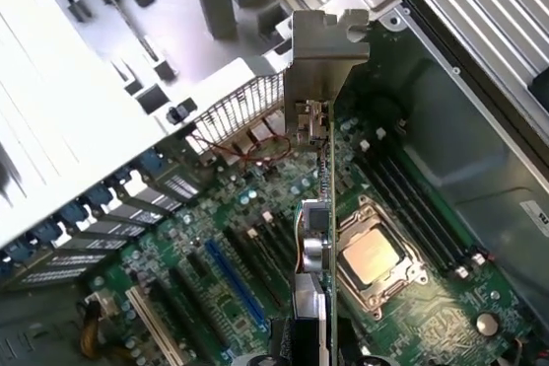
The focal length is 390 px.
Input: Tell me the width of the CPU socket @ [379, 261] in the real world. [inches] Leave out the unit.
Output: 2.9
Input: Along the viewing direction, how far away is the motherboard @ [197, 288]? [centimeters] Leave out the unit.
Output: 36.4
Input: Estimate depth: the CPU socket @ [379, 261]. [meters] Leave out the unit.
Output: 0.361
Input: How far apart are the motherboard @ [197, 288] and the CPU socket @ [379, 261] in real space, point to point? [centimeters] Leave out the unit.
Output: 17.2
